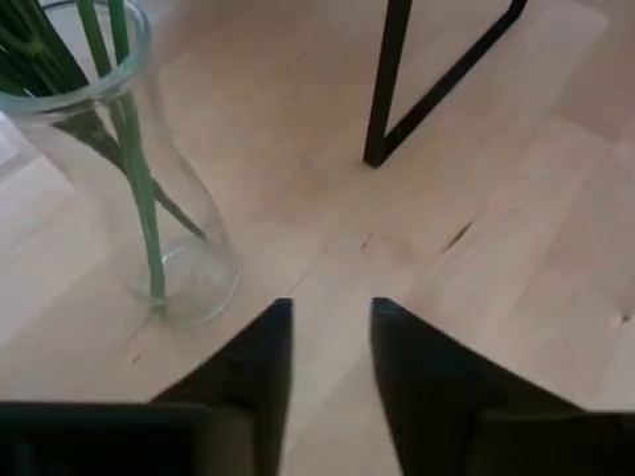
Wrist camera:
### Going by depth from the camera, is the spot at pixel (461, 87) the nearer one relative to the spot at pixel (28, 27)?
No.

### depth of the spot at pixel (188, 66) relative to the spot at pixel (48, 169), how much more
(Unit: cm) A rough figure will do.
5 cm.

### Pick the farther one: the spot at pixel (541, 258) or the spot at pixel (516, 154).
The spot at pixel (516, 154).

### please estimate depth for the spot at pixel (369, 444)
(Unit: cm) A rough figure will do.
19 cm.

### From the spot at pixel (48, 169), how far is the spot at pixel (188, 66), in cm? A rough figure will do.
12 cm.

